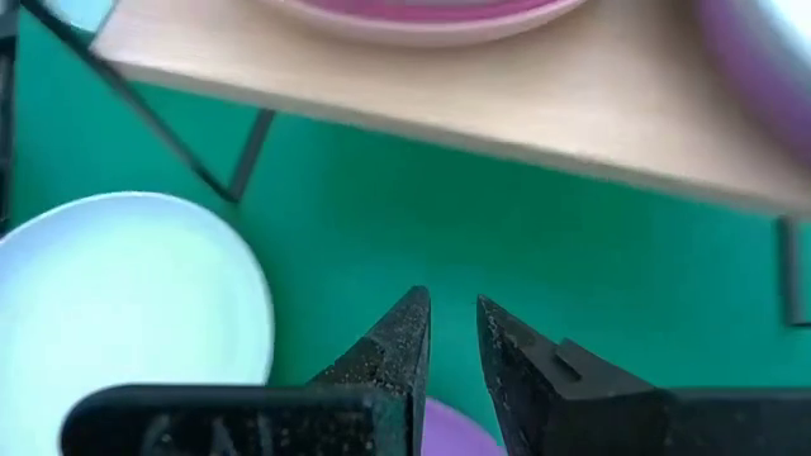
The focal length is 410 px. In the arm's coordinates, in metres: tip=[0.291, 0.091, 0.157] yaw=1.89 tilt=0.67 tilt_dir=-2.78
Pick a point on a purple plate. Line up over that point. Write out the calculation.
Purple plate: at (454, 437)
Spot straight below the gripper: (431, 335)
Offset right in the image ~ 0.012 m
Offset up in the image ~ -0.058 m
Image right, in the arm's axes = (cos(yaw), sin(yaw)) = (cos(1.89), sin(1.89)) = (-0.314, 0.949)
Image up, in the arm's axes = (-sin(yaw), cos(yaw)) = (-0.949, -0.314)
Move = offset right * image right + offset up * image up = 0.012 * (-0.314, 0.949) + (-0.058) * (-0.949, -0.314) = (0.051, 0.030) m
New position = tip + move = (0.291, 0.091) + (0.051, 0.030) = (0.342, 0.121) m
Distance to move = sqrt(0.051**2 + 0.030**2) = 0.059 m
Lined up to begin with (within 0.02 m)? 0.059 >= 0.02, so no
